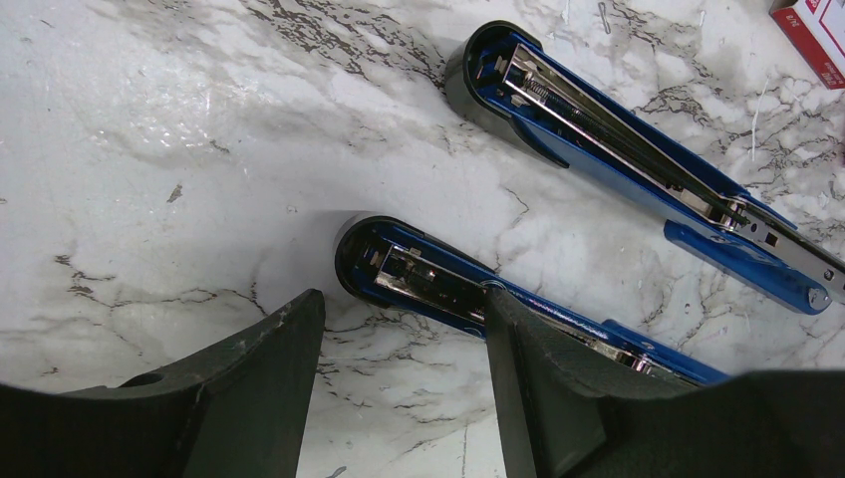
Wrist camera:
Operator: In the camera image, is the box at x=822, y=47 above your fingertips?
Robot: Yes.
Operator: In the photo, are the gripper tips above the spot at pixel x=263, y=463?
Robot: Yes.
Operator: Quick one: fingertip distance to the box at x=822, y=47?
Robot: 24 cm from the fingertips.
